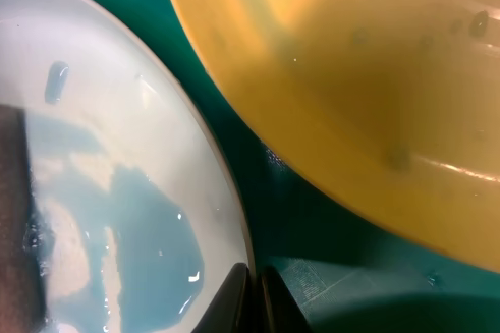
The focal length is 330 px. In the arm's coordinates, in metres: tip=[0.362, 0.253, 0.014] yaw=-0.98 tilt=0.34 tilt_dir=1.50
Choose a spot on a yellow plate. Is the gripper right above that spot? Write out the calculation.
Yellow plate: pixel (399, 80)
Going straight down, the gripper lands at: (263, 259)
Gap right in the picture ≈ 0.036 m
Gap up in the picture ≈ 0.057 m
Picture right, in the arm's axes = (cos(yaw), sin(yaw)) = (cos(-0.98), sin(-0.98)) = (0.557, -0.830)
Picture up, in the arm's axes = (-sin(yaw), cos(yaw)) = (0.830, 0.557)
Move = gap right × picture right + gap up × picture up = 0.036 × (0.557, -0.830) + 0.057 × (0.830, 0.557) = (0.067, 0.002) m
Goal = tip + move = (0.362, 0.253) + (0.067, 0.002) = (0.429, 0.255) m
Length of the move = √(0.067² + 0.002²) = 0.067 m
Lined up (within 0.02 m)? 0.067 ≥ 0.02, so no
